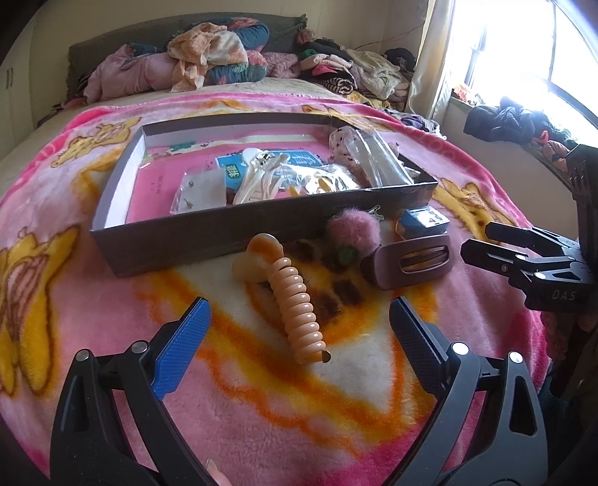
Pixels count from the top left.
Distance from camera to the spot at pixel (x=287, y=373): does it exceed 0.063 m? Yep
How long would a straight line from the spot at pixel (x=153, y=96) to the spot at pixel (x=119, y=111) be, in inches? 15.6 in
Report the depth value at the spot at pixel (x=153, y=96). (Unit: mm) 702 mm
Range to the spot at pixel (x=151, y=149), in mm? 249 mm
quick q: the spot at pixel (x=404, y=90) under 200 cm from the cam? Yep
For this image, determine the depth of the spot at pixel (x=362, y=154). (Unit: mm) 220 mm
